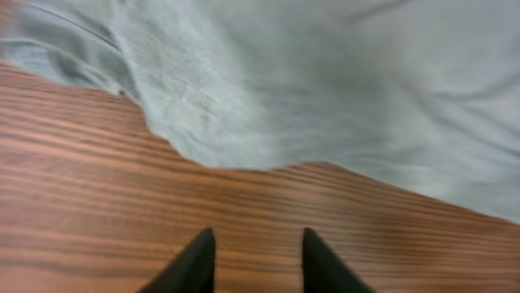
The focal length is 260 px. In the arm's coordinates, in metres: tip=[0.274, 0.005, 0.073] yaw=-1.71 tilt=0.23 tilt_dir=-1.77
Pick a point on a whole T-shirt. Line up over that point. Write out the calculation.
Whole T-shirt: pixel (363, 85)
Going straight down, the gripper lands at: (232, 154)
Offset right in the image ≈ 0.087 m
Offset up in the image ≈ 0.033 m
Image right, in the arm's axes = (cos(yaw), sin(yaw)) = (cos(-1.71), sin(-1.71)) = (-0.139, -0.990)
Image up, in the arm's axes = (-sin(yaw), cos(yaw)) = (0.990, -0.139)
Move = offset right × image right + offset up × image up = 0.087 × (-0.139, -0.990) + 0.033 × (0.990, -0.139) = (0.021, -0.091) m
Target = tip + move = (0.274, 0.005) + (0.021, -0.091) = (0.295, -0.086) m
Distance to move = √(0.021² + (-0.091)²) = 0.093 m
Lined up to begin with (within 0.02 m)? 0.093 ≥ 0.02, so no
